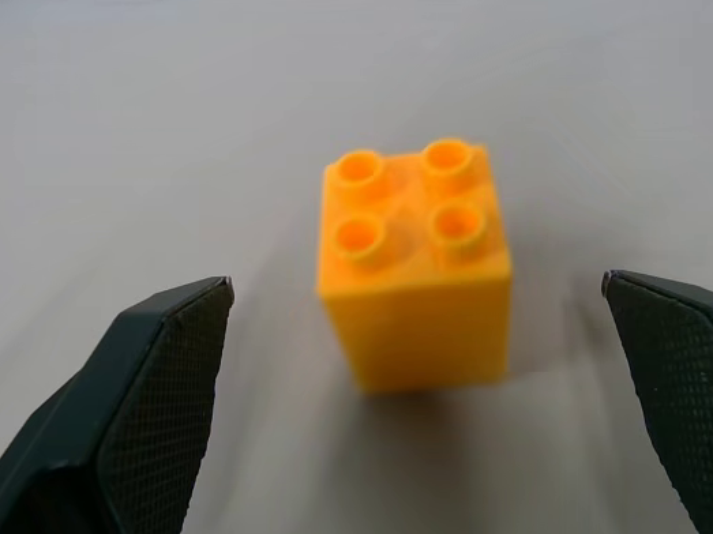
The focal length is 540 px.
What's the grasp width for the orange-yellow cube? Use a full sentence. Answer: The orange-yellow cube has a width of 3.0cm.
Whats the length of the orange-yellow cube
Use a full sentence. Answer: The length of the orange-yellow cube is about 4.5cm.
